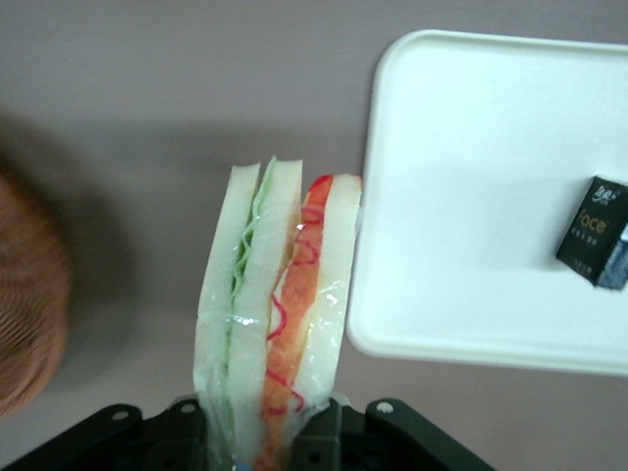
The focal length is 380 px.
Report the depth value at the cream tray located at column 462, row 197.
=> roughly 31.0 cm
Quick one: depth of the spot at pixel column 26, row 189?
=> roughly 32.2 cm
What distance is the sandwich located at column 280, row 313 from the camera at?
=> roughly 11.2 cm
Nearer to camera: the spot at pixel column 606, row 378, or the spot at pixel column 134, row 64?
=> the spot at pixel column 134, row 64
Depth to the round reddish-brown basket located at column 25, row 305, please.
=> roughly 29.0 cm
